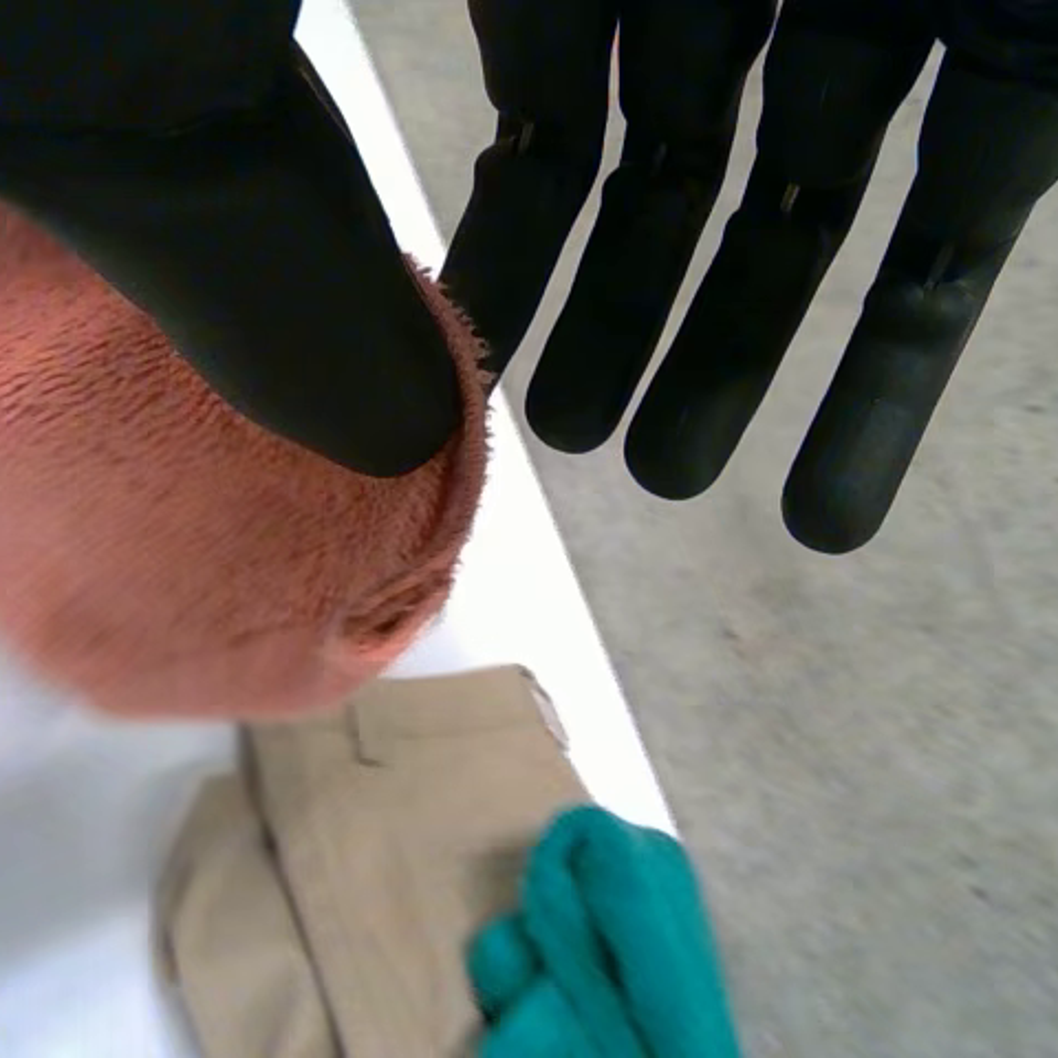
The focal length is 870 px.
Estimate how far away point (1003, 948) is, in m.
0.618
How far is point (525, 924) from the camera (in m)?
0.323
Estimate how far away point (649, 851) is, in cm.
32.4
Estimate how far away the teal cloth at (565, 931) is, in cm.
32.7
